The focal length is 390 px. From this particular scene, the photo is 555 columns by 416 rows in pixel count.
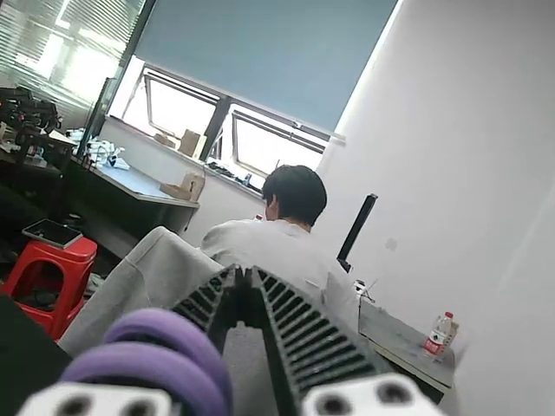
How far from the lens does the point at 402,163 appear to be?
211.8cm

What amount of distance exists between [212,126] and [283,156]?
0.626 m

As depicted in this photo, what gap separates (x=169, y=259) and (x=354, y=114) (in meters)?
1.773

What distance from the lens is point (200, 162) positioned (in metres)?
2.747

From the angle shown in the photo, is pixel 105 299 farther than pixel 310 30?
No

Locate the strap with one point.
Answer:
(148, 347)

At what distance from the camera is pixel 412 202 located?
2.069 metres

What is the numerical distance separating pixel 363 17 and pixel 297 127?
2.448ft

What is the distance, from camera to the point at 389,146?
2161mm

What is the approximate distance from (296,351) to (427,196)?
6.909 feet

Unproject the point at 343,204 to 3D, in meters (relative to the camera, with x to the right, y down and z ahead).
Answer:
(0.408, 0.000, 2.230)

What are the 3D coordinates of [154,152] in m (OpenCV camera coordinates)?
(-0.872, -0.387, 2.917)

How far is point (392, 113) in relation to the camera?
85.87 inches

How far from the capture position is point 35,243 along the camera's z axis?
163.4cm

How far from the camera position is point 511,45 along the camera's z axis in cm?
197.0

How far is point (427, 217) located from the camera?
2026mm

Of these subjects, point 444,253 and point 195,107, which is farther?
point 195,107
